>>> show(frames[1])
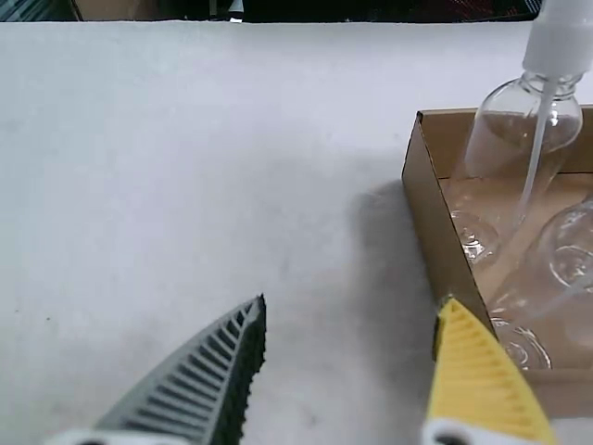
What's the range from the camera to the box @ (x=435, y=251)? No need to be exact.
24 centimetres.
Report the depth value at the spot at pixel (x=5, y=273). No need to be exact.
26 centimetres.
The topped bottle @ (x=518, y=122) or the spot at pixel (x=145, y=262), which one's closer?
The topped bottle @ (x=518, y=122).
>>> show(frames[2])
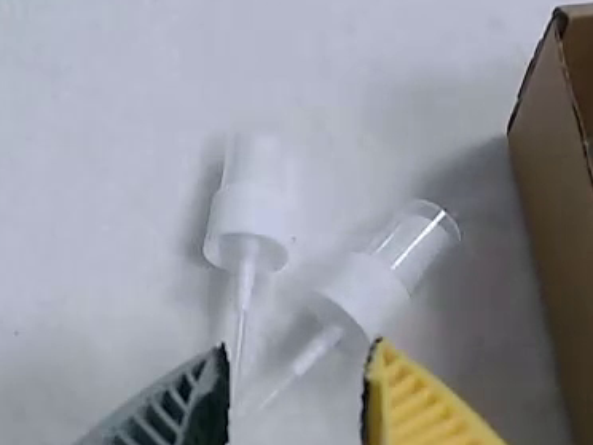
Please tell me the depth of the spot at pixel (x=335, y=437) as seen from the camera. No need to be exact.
20 centimetres.
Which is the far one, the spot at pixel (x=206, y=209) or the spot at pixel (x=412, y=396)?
The spot at pixel (x=206, y=209).
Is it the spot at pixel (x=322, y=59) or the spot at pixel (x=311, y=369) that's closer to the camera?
The spot at pixel (x=311, y=369).
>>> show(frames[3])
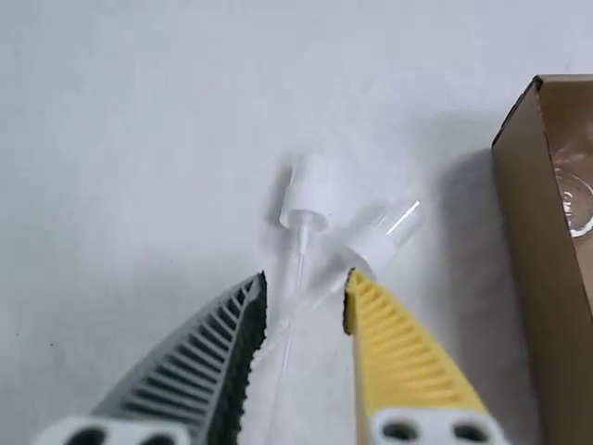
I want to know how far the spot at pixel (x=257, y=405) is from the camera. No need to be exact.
22 centimetres.
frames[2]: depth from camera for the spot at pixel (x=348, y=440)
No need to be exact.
20 centimetres.
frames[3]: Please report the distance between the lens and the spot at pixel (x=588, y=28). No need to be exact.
29 centimetres.
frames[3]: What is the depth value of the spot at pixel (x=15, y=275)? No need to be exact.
25 centimetres.
